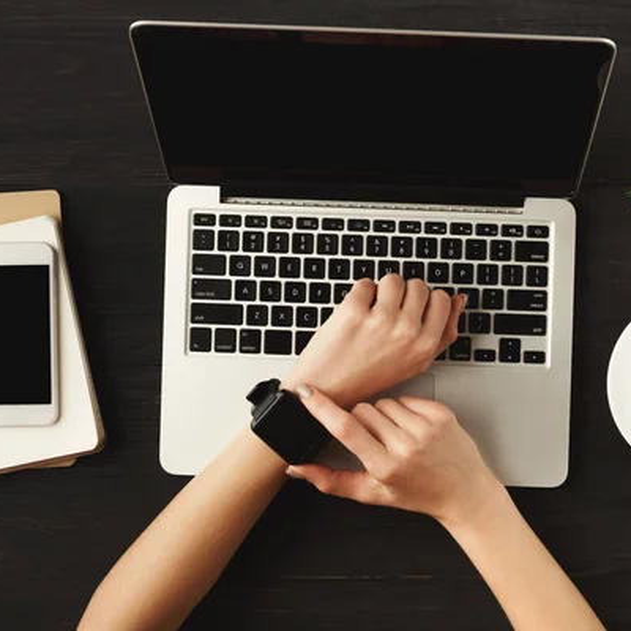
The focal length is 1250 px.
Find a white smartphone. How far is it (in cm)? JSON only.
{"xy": [13, 335], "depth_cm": 96.3}
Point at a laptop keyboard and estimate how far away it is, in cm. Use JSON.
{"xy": [333, 254], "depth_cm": 95.6}
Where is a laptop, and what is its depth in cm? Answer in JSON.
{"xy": [373, 207], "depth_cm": 95.8}
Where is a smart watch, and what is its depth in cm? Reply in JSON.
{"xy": [286, 423], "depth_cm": 91.7}
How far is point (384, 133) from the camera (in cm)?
91.3
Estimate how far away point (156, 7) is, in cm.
99.1
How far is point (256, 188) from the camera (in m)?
0.95
